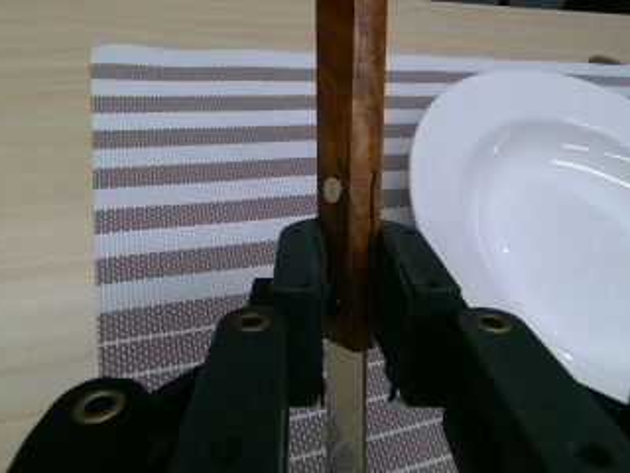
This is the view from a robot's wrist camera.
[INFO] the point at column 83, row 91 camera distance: 20.9 cm
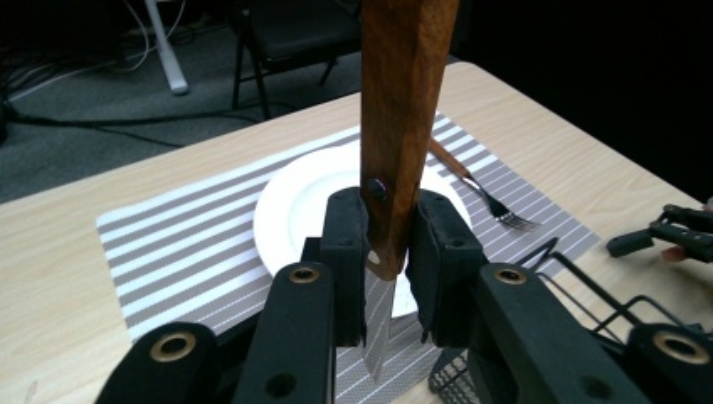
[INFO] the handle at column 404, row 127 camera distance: 7.4 cm
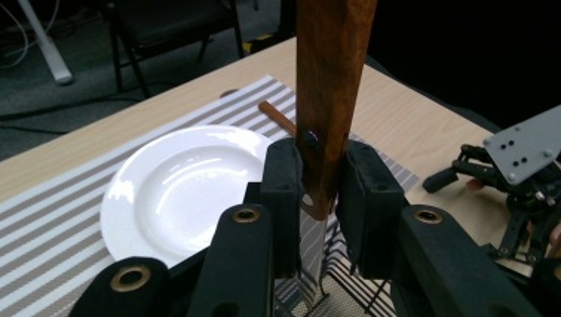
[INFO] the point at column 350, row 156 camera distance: 9.3 cm
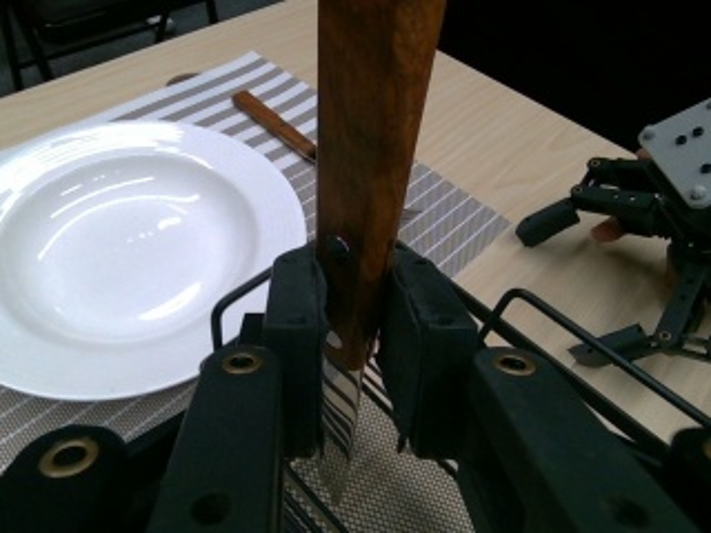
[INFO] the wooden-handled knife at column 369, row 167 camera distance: 7.7 cm
